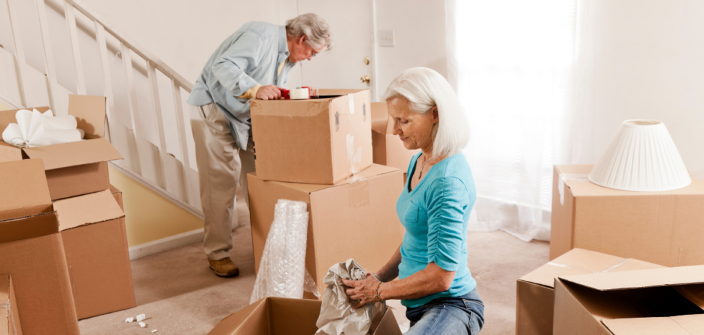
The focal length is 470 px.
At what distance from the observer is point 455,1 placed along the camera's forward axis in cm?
271

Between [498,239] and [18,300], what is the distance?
2.26 m

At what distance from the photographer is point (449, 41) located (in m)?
2.76

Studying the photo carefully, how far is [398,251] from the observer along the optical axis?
1.37 m

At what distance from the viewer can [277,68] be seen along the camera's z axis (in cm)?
234

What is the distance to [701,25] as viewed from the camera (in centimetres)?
193

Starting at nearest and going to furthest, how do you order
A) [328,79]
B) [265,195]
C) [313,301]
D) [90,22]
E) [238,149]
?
1. [313,301]
2. [265,195]
3. [238,149]
4. [90,22]
5. [328,79]

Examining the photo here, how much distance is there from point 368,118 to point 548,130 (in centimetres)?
108

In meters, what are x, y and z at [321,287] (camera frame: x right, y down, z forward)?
(-0.13, 0.49, 1.93)

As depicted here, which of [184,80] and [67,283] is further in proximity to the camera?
[184,80]

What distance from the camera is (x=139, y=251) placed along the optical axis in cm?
263

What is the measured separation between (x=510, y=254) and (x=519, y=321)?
1257 millimetres

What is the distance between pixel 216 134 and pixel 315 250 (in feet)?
2.86

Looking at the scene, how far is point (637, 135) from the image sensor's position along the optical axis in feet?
5.11

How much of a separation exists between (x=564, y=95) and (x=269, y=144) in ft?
5.05

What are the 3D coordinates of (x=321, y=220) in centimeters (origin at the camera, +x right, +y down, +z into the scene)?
(-12, 21, 186)

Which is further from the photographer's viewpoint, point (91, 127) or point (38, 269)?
point (91, 127)

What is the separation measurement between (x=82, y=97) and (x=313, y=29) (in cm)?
116

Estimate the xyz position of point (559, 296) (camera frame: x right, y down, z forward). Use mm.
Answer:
(457, 284, 1034)

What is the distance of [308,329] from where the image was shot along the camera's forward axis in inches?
45.3

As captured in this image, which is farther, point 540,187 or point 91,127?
point 540,187

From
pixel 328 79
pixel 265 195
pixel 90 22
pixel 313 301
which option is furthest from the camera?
pixel 328 79

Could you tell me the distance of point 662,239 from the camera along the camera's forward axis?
1613 mm
